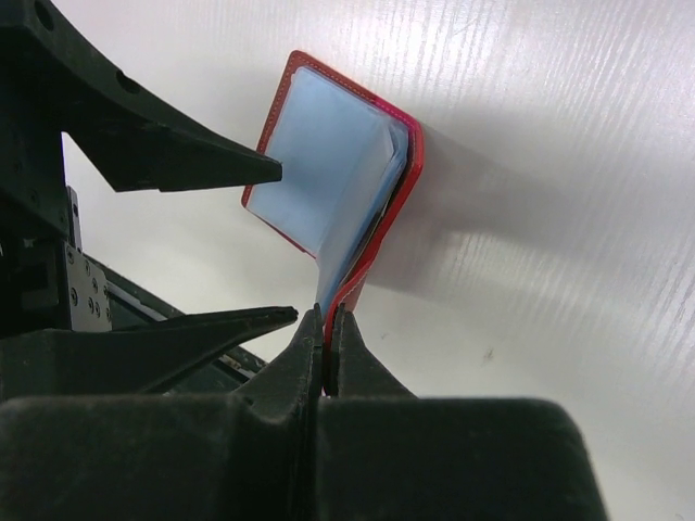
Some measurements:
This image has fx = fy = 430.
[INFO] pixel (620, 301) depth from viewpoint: 18.8 cm
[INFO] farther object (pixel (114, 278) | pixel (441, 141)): pixel (114, 278)
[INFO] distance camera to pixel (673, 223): 17.0 cm
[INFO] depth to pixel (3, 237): 13.1 cm
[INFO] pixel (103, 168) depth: 17.7 cm
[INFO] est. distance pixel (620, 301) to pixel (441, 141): 11.0 cm
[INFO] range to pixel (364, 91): 22.3 cm
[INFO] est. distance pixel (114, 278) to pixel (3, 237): 29.8 cm
